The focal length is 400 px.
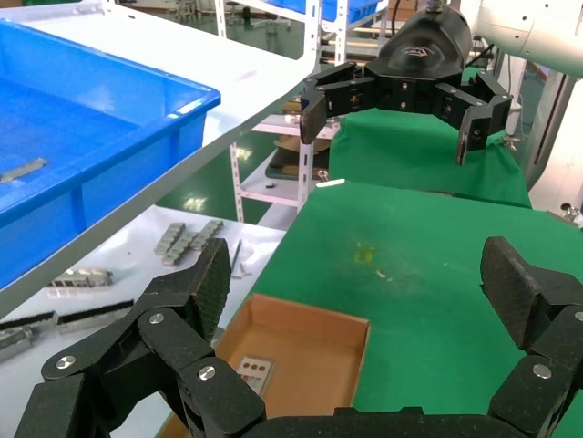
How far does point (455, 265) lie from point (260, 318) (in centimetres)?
37.6

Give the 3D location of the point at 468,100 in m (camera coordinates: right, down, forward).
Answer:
(0.122, -0.081, 0.263)

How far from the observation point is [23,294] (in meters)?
0.281

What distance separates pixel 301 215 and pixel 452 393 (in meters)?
0.467

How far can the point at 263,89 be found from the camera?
0.668 metres

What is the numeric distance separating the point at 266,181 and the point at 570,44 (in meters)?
1.568

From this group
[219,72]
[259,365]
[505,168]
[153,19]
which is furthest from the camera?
[505,168]

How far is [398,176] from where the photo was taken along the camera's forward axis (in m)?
1.449

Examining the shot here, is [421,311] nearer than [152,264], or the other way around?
[421,311]

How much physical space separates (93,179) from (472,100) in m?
0.284

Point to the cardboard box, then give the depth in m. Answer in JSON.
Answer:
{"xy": [313, 342], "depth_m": 0.571}

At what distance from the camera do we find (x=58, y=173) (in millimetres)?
286

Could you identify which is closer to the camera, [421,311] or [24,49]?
[24,49]

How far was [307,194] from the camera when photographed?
3.187 ft

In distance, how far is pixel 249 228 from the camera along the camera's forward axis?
3.272 feet

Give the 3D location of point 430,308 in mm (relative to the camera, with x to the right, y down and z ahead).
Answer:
(228, 147, 630)

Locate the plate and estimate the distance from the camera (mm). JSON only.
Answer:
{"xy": [254, 372], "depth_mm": 526}

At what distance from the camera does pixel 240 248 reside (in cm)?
93.1

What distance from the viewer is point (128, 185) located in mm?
362
